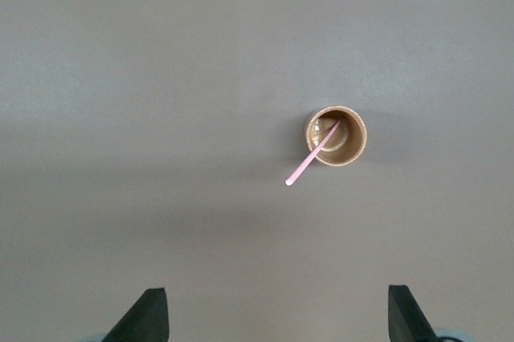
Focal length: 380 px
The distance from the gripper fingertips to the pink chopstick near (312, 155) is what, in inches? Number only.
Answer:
13.1
